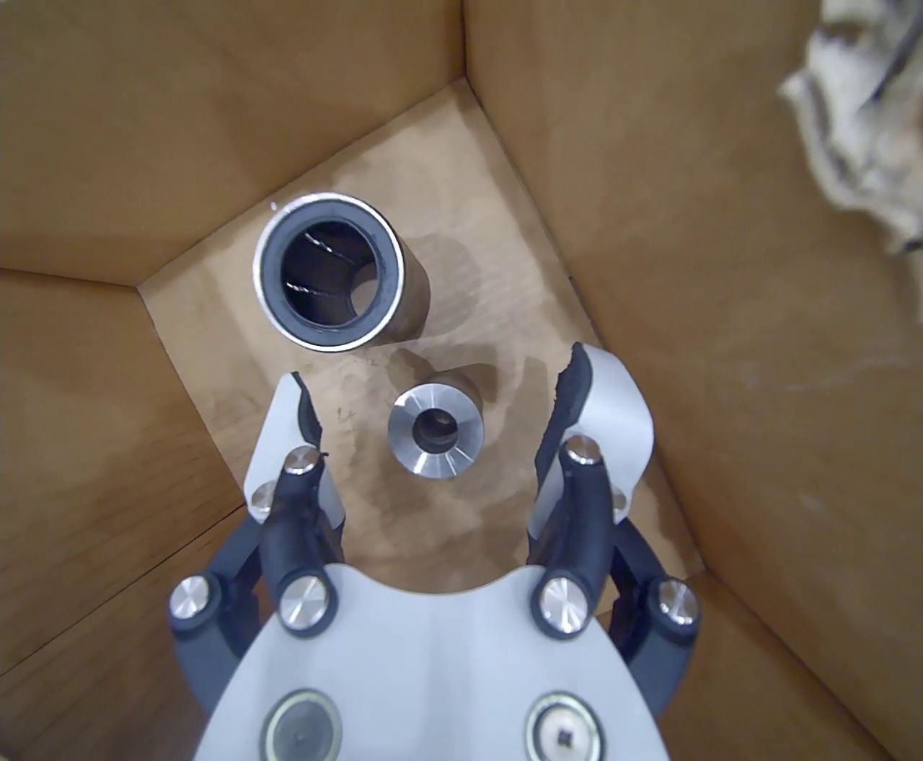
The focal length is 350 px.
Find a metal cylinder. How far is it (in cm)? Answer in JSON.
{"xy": [337, 281], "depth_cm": 15.8}
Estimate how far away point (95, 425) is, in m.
0.141
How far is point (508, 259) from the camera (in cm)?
17.2
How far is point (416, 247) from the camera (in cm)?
17.6
